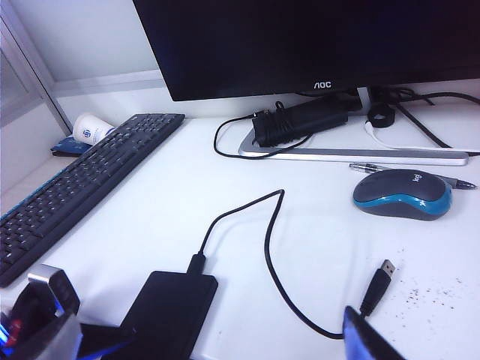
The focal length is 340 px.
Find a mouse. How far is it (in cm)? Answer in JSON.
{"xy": [402, 193], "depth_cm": 34.9}
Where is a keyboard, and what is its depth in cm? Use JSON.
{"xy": [37, 223], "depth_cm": 50.2}
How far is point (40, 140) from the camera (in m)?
0.860
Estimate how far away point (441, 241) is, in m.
0.328
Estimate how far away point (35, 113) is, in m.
0.843
